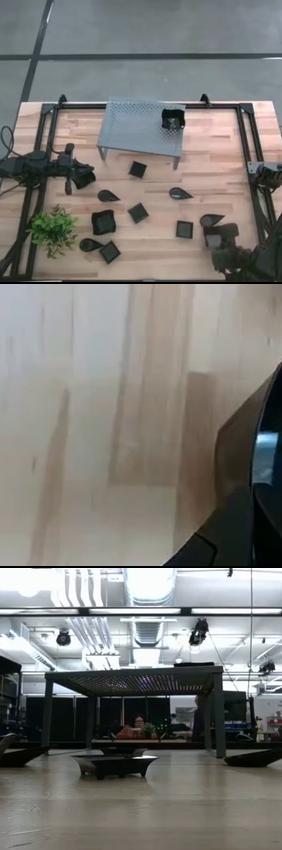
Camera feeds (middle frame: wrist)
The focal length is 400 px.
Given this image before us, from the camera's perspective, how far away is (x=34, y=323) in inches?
6.15

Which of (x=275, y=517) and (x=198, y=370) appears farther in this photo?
(x=198, y=370)

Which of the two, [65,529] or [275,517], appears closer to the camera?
[275,517]

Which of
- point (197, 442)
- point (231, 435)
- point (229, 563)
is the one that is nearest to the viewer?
point (229, 563)

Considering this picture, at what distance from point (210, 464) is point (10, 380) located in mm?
82

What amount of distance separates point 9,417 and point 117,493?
0.048 meters

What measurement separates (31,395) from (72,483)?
0.118 feet

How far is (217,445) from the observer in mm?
161

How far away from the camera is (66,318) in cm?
15.7

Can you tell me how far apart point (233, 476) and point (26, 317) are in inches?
3.71

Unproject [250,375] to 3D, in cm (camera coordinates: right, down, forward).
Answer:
(4.7, -2.2, 16.6)

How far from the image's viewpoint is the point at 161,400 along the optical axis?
0.531 feet

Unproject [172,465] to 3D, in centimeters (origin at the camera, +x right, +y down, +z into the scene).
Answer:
(1.3, 1.7, 16.3)

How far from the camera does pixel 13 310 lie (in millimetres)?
156

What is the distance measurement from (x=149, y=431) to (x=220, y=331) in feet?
0.167

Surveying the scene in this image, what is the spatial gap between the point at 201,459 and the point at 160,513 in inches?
1.11

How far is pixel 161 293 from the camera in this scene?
0.527ft

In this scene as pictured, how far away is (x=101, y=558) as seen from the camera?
0.161 meters

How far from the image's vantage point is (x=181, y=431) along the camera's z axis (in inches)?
6.42

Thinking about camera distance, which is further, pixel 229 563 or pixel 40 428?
pixel 40 428

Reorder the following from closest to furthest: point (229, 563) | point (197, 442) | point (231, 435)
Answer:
point (229, 563) < point (231, 435) < point (197, 442)

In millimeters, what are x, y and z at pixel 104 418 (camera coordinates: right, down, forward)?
(-13, -2, 160)

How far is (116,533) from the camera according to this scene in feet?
0.531
